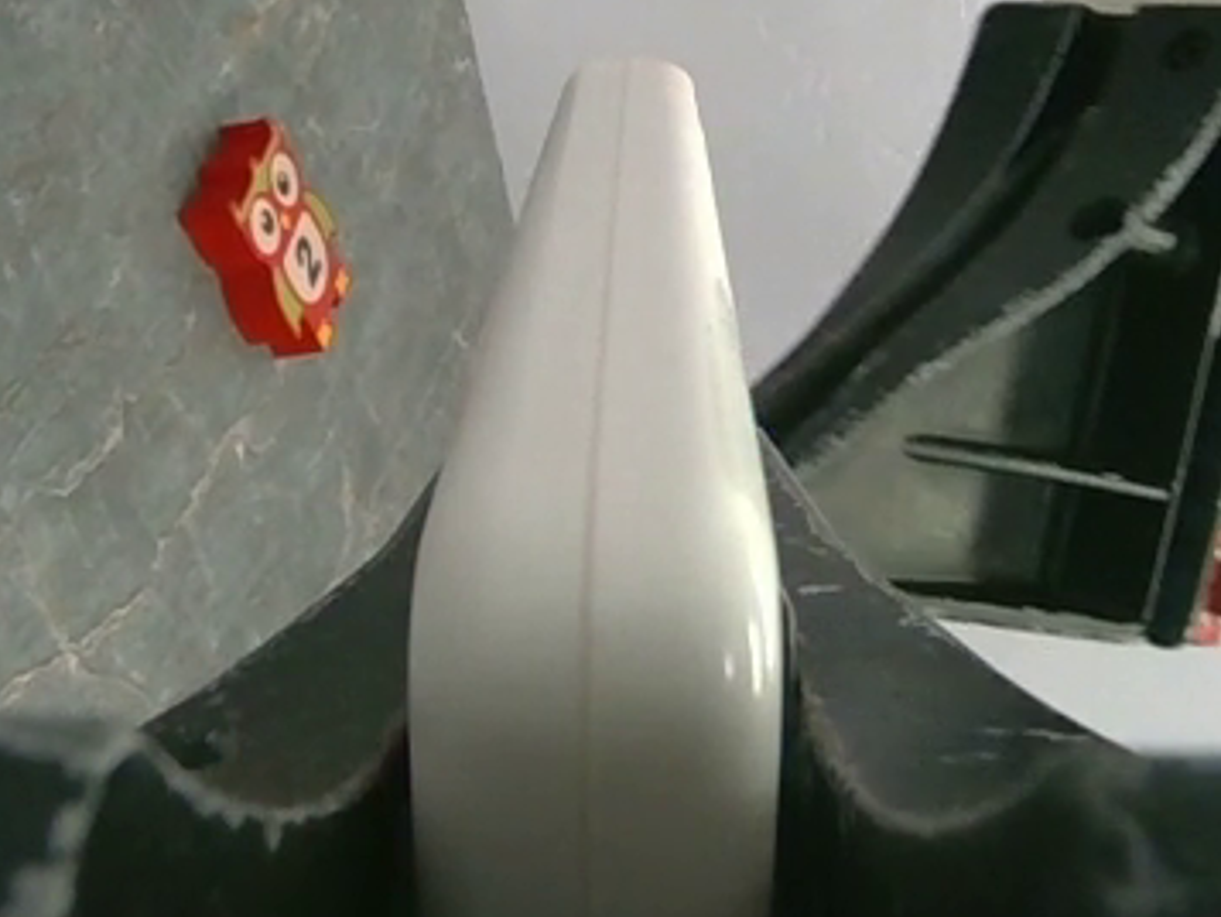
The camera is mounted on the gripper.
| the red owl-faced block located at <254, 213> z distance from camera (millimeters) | 456 |
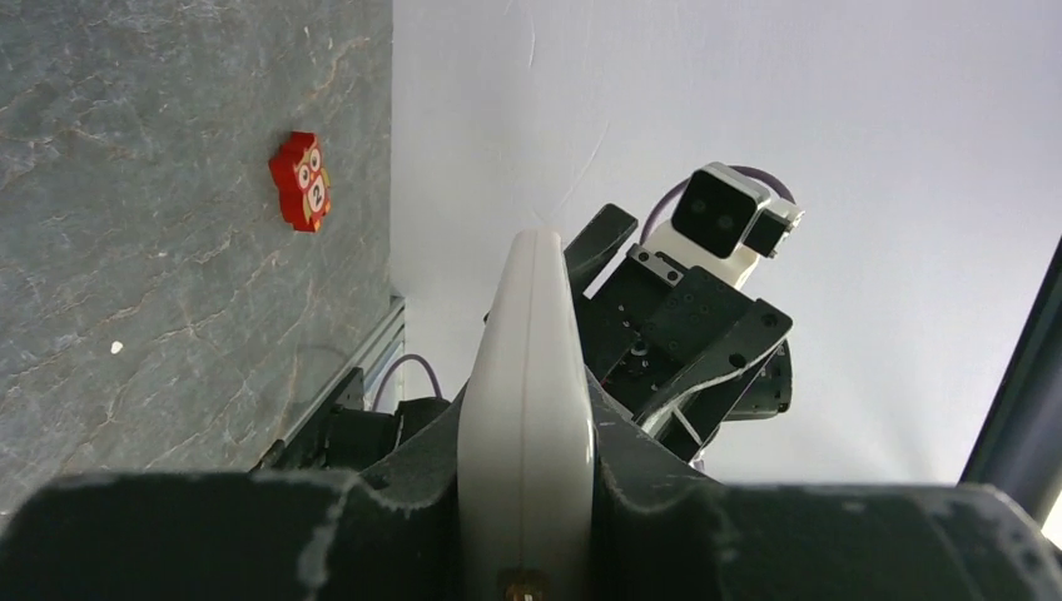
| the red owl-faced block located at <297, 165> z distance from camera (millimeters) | 400 |
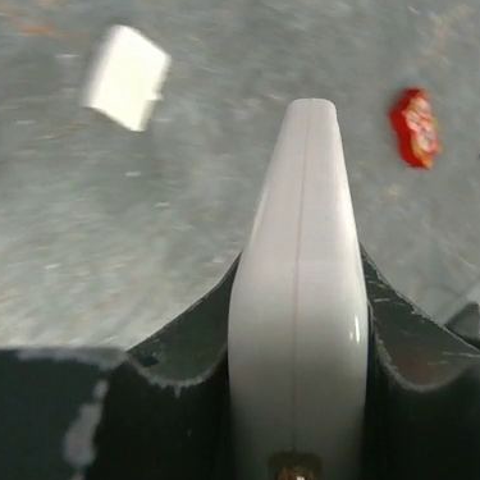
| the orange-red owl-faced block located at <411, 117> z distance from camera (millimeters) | 516 |
